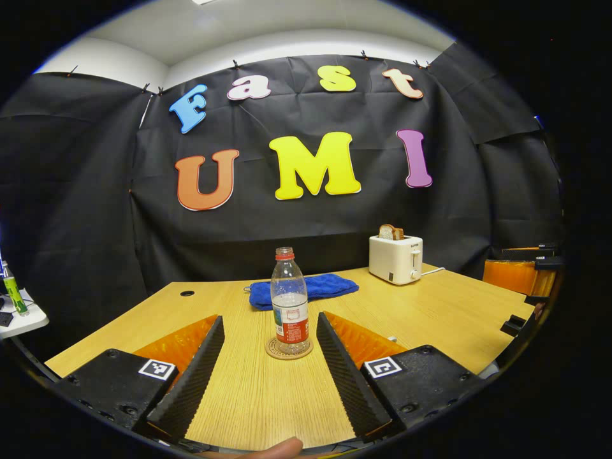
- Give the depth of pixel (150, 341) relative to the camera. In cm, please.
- 26.3 centimetres
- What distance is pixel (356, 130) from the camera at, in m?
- 0.731 metres
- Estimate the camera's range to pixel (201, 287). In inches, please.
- 24.7 inches
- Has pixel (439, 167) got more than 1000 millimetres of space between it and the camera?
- No
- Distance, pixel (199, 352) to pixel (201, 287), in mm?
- 650 millimetres
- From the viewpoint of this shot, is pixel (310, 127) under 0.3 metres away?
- No
